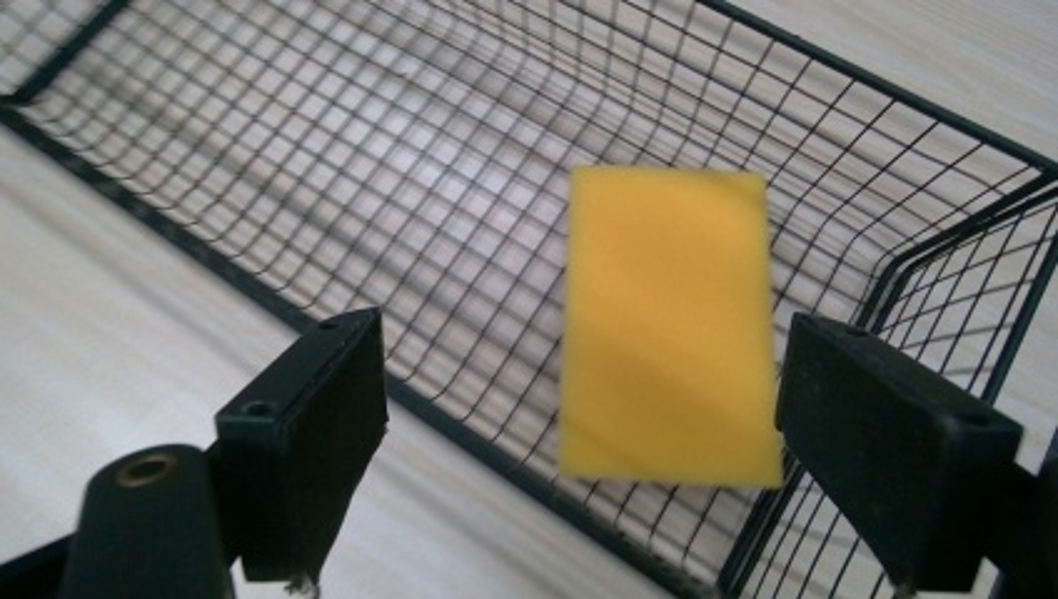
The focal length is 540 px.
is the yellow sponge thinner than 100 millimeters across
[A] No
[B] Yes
B

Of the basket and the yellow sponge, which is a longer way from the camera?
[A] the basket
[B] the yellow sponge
A

